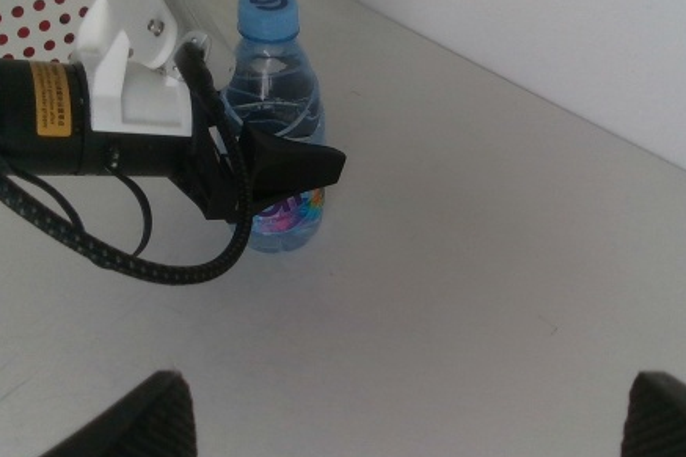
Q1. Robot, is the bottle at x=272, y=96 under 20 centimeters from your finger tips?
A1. No.

